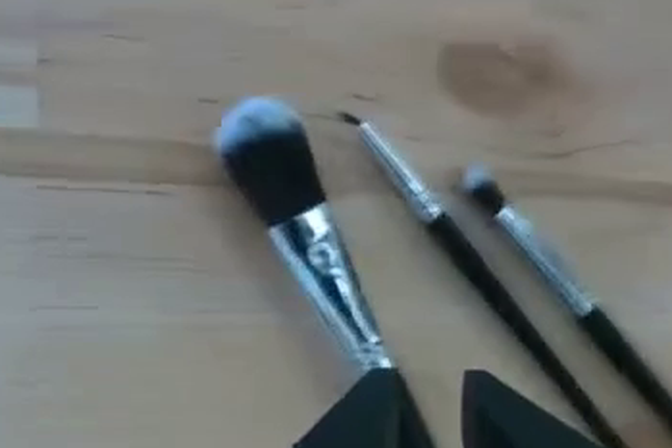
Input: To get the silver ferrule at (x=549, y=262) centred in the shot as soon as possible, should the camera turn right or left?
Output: right
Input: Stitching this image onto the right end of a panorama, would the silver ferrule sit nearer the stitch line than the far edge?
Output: no
